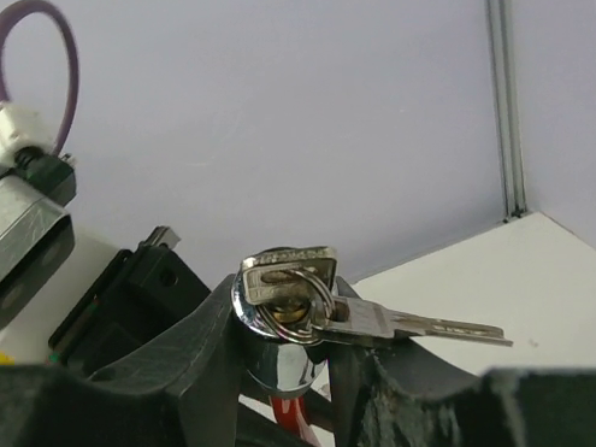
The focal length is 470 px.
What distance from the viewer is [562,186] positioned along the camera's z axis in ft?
2.730

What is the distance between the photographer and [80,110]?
742 millimetres

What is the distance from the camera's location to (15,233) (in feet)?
0.466

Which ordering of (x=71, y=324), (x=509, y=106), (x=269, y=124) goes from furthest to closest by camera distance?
(x=509, y=106), (x=269, y=124), (x=71, y=324)

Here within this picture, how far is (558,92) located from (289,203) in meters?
0.483

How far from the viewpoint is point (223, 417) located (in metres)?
0.090

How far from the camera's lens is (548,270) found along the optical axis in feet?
2.638

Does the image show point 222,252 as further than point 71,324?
Yes

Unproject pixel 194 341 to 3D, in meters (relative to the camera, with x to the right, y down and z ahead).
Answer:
(-0.020, 0.023, 0.090)

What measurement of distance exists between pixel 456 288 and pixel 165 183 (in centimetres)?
54.5

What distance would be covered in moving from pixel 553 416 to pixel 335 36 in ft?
2.646

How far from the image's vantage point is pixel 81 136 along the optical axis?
0.761 m

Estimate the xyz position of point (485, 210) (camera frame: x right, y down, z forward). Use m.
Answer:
(0.394, -0.028, 0.995)

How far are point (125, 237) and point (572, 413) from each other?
2.928ft

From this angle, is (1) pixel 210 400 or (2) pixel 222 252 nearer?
(1) pixel 210 400

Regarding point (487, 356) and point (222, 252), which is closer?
point (487, 356)

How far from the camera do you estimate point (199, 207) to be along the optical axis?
0.862 meters

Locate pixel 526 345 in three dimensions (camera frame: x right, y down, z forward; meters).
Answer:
(0.335, 0.178, 0.693)

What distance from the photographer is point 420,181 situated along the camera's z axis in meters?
0.932

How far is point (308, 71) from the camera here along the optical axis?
78.9 centimetres

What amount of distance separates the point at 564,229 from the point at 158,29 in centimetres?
78.7

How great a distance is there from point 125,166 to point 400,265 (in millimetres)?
543

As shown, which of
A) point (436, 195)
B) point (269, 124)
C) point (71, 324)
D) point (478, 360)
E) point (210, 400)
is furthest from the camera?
point (436, 195)
